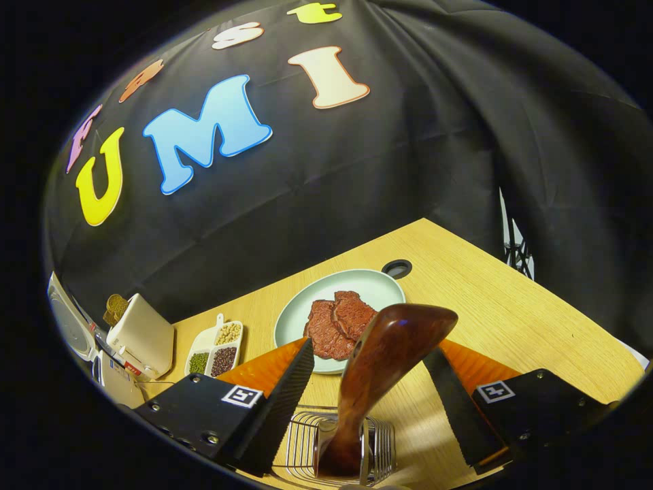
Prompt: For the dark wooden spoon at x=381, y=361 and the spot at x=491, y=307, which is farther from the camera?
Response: the spot at x=491, y=307

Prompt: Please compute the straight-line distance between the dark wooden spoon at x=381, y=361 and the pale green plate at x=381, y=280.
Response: about 259mm

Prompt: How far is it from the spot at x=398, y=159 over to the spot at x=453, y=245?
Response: about 314mm

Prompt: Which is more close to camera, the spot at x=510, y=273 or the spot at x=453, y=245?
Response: the spot at x=510, y=273

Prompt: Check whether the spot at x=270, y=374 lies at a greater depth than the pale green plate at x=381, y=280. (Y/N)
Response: N

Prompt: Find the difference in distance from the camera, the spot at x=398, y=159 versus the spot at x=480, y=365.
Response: about 448mm

